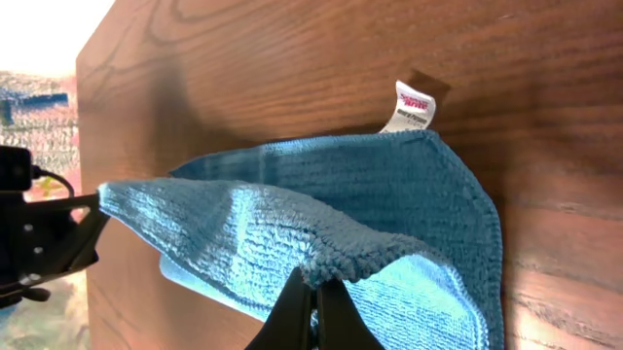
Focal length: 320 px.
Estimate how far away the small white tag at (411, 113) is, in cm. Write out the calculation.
Actual size: about 1.9 cm
Opposite edges: (395, 108), (431, 120)
Apparent size = sqrt((431 - 395)^2 + (120 - 108)^2) = 38 px
Depth = focal length * actual size / apparent size = 320 * 1.9 / 38 = 16.0 cm
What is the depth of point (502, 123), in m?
0.130
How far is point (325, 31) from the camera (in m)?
0.195
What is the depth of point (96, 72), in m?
0.626
